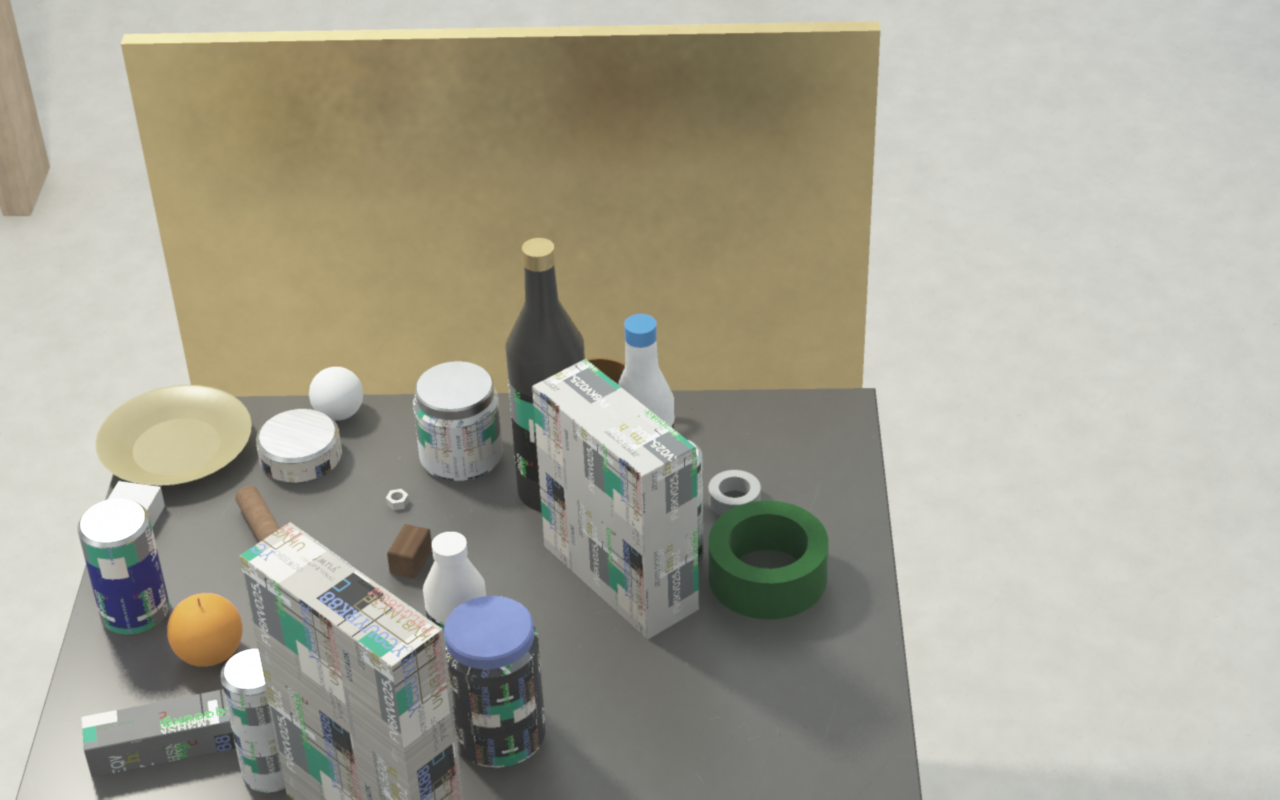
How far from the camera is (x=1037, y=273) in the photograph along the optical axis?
12.999 feet

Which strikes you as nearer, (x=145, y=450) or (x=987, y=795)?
(x=145, y=450)

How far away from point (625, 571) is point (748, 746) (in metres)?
0.203

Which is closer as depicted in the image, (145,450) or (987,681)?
(145,450)

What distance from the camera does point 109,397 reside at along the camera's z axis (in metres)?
3.757

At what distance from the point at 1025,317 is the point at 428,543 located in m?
1.975

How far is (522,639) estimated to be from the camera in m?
1.847

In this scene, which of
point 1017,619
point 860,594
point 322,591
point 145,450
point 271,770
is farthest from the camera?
point 1017,619

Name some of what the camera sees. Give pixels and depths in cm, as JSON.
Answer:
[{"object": "can", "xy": [252, 722], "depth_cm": 184.3}]

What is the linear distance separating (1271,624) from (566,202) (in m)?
1.427

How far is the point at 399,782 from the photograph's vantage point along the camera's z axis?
1718 mm

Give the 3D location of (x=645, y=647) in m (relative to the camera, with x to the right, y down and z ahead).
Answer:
(0.005, 0.232, 2.030)

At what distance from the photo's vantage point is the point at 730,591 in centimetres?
205.0

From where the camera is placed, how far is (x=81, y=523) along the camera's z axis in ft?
6.571

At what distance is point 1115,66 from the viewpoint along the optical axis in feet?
14.797

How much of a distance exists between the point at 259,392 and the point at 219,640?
2.288 feet

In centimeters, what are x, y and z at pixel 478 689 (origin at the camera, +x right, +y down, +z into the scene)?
(-13.8, 24.8, 185.2)

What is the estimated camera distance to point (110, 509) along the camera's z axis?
2017 mm
